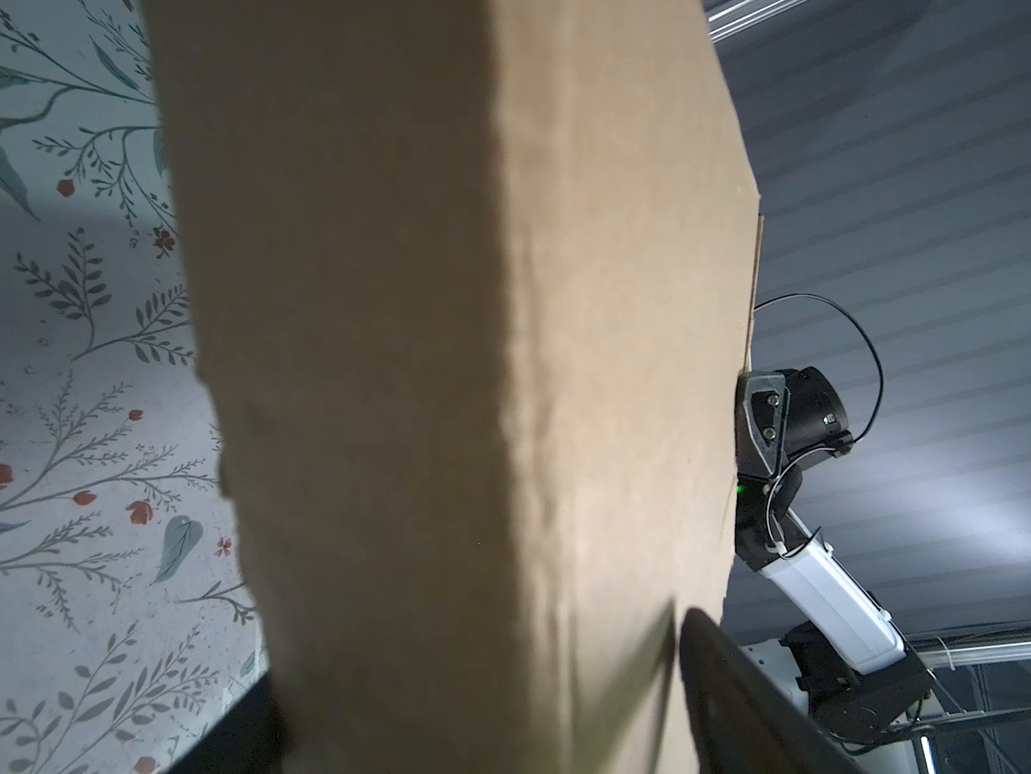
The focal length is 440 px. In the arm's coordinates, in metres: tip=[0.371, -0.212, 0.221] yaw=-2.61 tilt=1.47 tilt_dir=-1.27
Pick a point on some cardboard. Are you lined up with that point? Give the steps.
Cardboard: at (468, 200)
Spot straight below the gripper: (507, 638)
Offset right in the picture: about -0.080 m
Offset up in the picture: about 0.003 m
Picture right, in the arm's axes = (cos(yaw), sin(yaw)) = (cos(-2.61), sin(-2.61)) = (-0.862, -0.507)
Picture up, in the arm's axes = (-sin(yaw), cos(yaw)) = (0.507, -0.862)
Move = offset right * picture right + offset up * picture up = -0.080 * (-0.862, -0.507) + 0.003 * (0.507, -0.862) = (0.070, 0.038) m
Goal = tip + move = (0.371, -0.212) + (0.070, 0.038) = (0.441, -0.174) m
Length of the move = sqrt(0.070^2 + 0.038^2) = 0.080 m
Lined up (within 0.02 m)? 0.080 >= 0.02, so no
